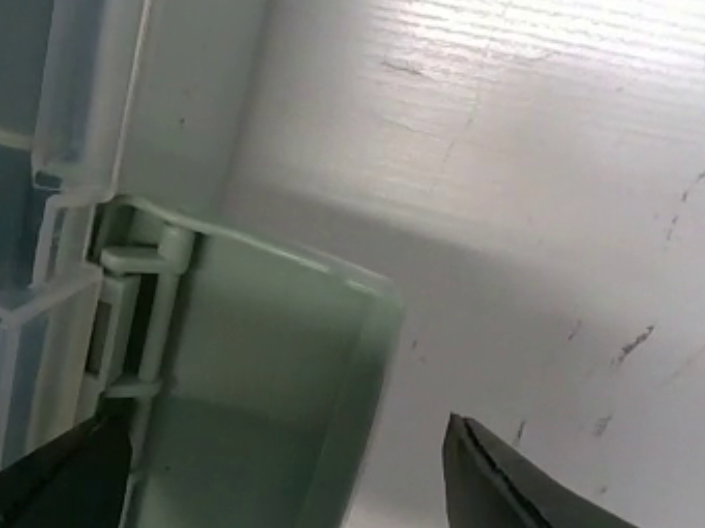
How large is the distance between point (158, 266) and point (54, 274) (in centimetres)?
2.0

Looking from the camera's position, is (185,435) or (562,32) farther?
(562,32)

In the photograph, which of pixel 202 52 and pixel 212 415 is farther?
pixel 202 52

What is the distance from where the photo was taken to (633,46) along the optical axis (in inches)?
8.27

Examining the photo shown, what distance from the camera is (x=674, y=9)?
206 millimetres

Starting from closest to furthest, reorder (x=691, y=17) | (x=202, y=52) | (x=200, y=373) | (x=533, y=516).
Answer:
(x=533, y=516)
(x=200, y=373)
(x=691, y=17)
(x=202, y=52)

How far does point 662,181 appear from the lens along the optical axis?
21.6cm

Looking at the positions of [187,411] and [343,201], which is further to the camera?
[343,201]

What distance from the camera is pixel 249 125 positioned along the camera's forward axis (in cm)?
23.3

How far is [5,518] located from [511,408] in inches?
6.76

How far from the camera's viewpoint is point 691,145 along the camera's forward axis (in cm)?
21.3

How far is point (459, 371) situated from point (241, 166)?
87 millimetres

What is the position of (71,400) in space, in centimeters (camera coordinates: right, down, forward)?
(-5.2, 2.5, 14.6)

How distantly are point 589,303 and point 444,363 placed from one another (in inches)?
1.74

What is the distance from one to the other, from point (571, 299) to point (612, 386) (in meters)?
0.028

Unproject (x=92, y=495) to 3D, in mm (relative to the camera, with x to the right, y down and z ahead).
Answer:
(-41, 37, 125)

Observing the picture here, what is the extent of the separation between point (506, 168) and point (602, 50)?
3.7cm

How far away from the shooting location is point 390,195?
23.0cm

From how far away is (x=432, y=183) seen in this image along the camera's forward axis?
227 mm

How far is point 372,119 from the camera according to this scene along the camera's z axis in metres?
0.226

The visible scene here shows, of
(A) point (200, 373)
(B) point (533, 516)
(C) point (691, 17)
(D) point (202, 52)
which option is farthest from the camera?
(D) point (202, 52)

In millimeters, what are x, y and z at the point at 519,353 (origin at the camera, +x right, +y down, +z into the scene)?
(48, 26, 234)

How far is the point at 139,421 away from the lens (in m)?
0.160
